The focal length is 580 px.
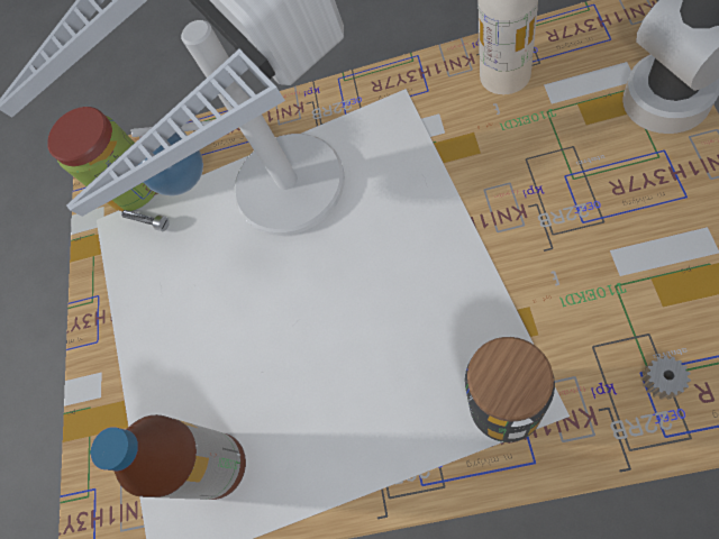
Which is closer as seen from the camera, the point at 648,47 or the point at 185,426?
the point at 185,426

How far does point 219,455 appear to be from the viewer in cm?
52.4

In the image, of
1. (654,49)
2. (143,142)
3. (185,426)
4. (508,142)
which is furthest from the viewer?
(508,142)

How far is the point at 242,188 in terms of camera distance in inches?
27.27

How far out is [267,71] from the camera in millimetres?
274

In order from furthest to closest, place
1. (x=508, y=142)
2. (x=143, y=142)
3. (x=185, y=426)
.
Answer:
1. (x=508, y=142)
2. (x=185, y=426)
3. (x=143, y=142)

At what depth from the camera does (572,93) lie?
66.5cm

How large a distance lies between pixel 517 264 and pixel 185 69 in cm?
141.1

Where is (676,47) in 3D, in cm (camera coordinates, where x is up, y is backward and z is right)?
(20.5, -53.3, 29.3)

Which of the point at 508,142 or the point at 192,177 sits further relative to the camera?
the point at 508,142

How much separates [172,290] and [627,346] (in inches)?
19.40

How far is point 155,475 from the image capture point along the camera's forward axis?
44.7 cm

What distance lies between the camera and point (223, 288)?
662 millimetres

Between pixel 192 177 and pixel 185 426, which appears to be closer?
pixel 185 426

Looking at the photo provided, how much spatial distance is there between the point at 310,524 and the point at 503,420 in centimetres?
23.4

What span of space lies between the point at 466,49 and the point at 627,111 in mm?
208

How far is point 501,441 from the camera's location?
20.96 inches

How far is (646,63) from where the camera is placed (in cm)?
62.0

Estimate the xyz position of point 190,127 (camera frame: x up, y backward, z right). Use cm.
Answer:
(13.7, -55.4, -16.3)

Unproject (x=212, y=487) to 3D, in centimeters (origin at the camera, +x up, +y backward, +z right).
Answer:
(-19.9, -52.6, -13.4)

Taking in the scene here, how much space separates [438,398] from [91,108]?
1.621 feet

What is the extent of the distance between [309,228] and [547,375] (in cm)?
33.6

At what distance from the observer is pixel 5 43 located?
75.30 inches
